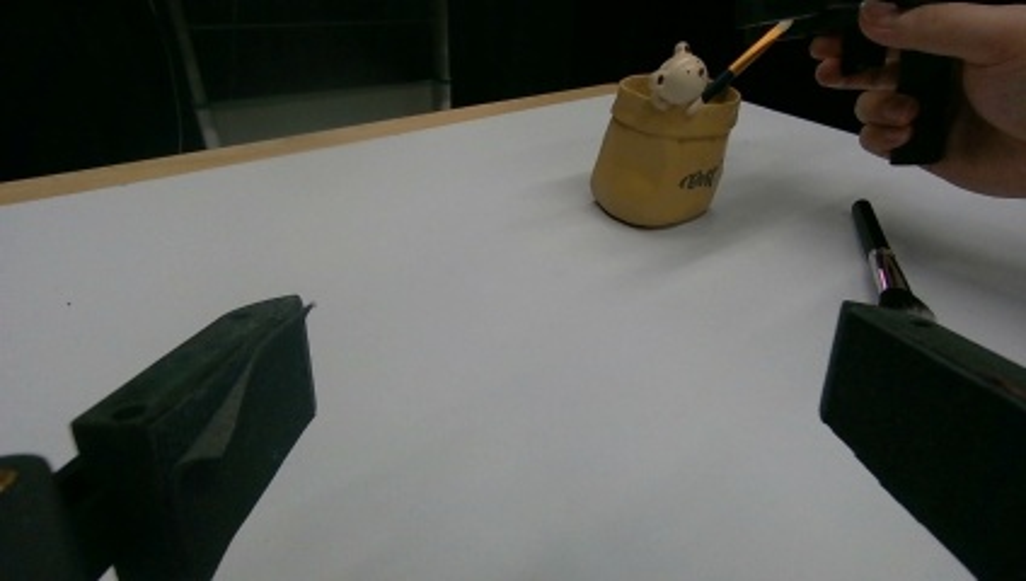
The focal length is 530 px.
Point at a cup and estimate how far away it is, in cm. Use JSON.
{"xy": [656, 173], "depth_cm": 31.4}
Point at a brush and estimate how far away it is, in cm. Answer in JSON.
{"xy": [889, 267], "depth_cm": 28.8}
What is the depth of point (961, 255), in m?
0.327
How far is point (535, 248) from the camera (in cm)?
31.3
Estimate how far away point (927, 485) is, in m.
0.069
